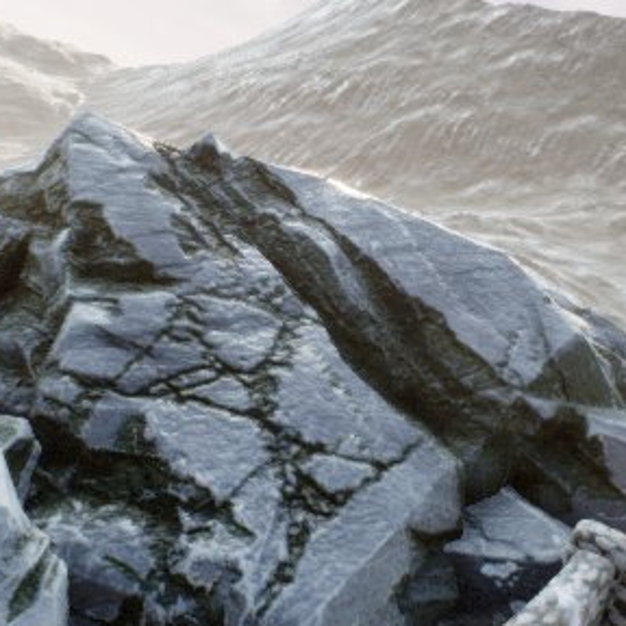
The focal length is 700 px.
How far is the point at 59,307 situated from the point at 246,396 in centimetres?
373

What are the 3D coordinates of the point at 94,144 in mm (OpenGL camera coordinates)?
(-4550, 3602, -14550)

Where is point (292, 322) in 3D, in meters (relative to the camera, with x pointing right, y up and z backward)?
(-0.32, -0.10, -12.09)

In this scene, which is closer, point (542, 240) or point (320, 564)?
point (320, 564)

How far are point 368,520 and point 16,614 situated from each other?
416 cm

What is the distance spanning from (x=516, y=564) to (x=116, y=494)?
19.8 feet

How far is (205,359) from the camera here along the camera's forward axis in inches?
433

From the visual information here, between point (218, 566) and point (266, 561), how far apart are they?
56cm

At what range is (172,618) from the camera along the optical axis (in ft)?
28.5

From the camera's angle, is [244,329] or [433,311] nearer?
[244,329]

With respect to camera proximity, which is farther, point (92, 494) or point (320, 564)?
point (92, 494)

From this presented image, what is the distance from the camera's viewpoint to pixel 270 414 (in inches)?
407

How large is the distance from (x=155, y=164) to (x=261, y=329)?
5.04 meters

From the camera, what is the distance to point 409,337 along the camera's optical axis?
13.3 meters

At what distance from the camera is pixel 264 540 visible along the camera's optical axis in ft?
29.1

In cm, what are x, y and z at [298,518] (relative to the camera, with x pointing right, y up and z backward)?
(-14, -255, -929)

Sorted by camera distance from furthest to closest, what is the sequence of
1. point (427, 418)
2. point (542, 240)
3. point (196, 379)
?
1. point (542, 240)
2. point (427, 418)
3. point (196, 379)

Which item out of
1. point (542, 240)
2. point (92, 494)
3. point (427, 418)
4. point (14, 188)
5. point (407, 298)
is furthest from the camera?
point (542, 240)

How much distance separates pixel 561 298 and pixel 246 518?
9.74 m

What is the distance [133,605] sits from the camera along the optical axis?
28.6ft

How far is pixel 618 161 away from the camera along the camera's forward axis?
2899 inches

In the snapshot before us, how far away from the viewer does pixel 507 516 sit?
11748 millimetres

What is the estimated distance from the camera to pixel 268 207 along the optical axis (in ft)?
47.8
